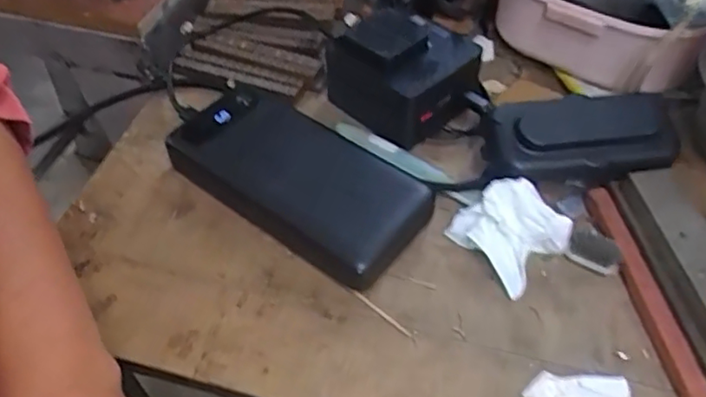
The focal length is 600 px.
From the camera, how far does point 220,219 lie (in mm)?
354

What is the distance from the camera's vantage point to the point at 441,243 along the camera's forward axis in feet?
1.124

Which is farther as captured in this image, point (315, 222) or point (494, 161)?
point (494, 161)

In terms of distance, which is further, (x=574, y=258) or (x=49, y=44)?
(x=49, y=44)

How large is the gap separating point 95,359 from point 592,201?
27.5 cm

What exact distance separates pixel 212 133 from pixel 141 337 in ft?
0.421

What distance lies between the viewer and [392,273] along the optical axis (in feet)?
1.083

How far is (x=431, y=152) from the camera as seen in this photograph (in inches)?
15.01

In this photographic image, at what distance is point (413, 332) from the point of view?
307 mm

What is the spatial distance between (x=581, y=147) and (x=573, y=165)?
10 millimetres

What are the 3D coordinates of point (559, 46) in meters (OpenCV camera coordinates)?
(0.140, -0.103, 0.407)

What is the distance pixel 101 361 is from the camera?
283 mm

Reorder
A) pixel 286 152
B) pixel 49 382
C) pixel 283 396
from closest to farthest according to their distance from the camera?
1. pixel 49 382
2. pixel 283 396
3. pixel 286 152

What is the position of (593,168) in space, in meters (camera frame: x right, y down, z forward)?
(0.134, -0.017, 0.335)

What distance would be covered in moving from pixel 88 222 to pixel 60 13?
30.3cm

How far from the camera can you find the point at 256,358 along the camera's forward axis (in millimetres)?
299

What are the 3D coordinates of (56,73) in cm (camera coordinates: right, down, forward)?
(-30.1, -12.8, 61.3)

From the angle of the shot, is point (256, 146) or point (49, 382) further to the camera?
point (256, 146)

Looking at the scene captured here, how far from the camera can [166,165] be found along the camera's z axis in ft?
1.242

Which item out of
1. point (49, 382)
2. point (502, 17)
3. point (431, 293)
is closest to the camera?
point (49, 382)

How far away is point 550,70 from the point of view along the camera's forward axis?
1.383 ft

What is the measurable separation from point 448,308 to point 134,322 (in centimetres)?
16.3

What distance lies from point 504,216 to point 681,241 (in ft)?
0.286
